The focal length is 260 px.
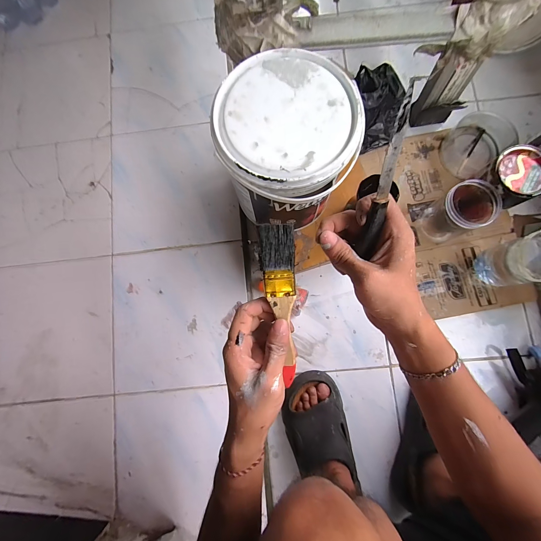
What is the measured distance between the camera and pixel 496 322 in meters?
0.567

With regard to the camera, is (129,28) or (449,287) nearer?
(449,287)

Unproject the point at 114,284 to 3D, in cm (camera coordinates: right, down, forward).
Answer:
(-34.8, 3.1, 59.2)

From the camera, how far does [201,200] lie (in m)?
0.621

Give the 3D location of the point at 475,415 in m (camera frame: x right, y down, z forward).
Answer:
(0.186, 0.132, 0.241)

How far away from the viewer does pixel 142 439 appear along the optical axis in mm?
542

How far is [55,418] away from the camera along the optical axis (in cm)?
55.5

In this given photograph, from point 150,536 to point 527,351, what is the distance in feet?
2.740

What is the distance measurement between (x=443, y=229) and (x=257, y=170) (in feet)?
1.649

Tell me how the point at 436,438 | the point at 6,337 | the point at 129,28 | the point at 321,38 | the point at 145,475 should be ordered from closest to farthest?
the point at 436,438, the point at 321,38, the point at 145,475, the point at 6,337, the point at 129,28

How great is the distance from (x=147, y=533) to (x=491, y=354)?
2.595 feet

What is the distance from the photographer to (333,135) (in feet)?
0.998

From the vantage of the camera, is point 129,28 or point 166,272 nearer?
point 166,272

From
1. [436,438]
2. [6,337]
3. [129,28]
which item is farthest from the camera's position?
[129,28]

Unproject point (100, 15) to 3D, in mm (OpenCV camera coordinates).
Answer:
(-442, -664, 688)

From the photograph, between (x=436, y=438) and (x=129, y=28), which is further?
(x=129, y=28)

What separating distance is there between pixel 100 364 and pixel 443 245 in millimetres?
801

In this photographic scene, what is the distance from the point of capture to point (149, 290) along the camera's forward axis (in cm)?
58.8

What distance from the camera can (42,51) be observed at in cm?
67.7

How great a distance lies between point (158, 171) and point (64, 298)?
358 millimetres

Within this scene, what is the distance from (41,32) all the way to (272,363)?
1024mm

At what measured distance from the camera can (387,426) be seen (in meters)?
0.543

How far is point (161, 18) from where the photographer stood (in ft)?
2.219
